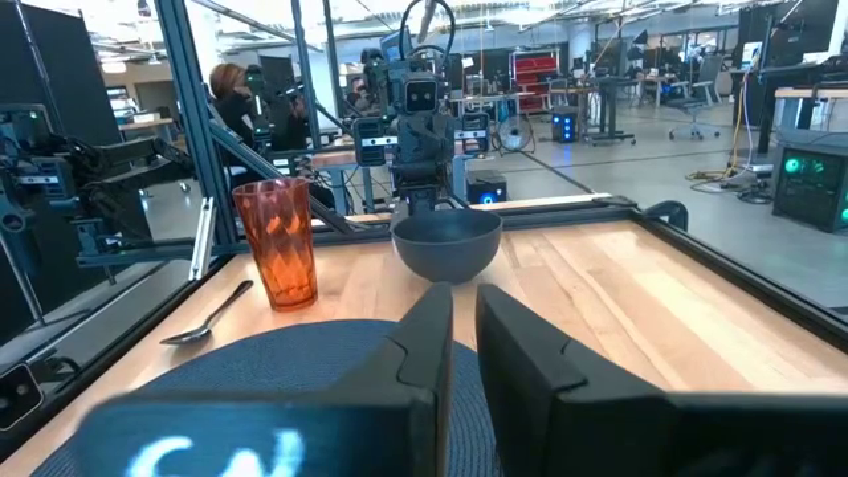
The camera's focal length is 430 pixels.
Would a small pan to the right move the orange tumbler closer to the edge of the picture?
yes
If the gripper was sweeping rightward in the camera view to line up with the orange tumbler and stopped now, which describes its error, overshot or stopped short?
overshot
